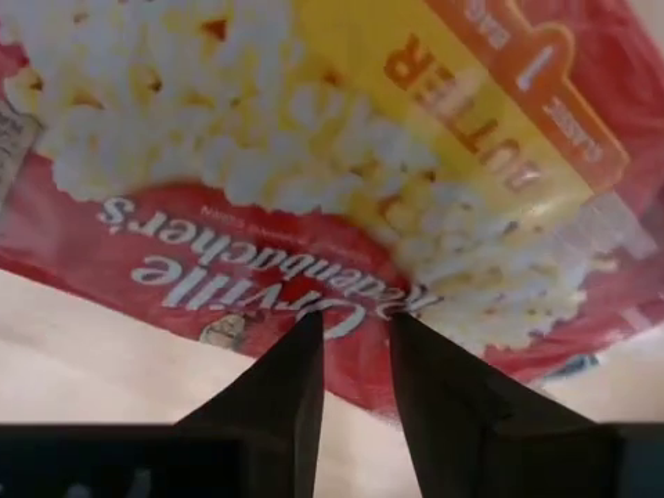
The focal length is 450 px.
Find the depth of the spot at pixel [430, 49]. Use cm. Approx. 7.1 centimetres
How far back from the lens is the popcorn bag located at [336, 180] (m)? Approx. 0.084 metres
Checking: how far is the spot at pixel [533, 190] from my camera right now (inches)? Approx. 3.5 inches
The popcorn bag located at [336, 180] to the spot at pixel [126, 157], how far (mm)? Approx. 38 millimetres
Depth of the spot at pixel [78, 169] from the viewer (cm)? Approx. 8.0 centimetres
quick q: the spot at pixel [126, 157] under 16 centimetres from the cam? Yes
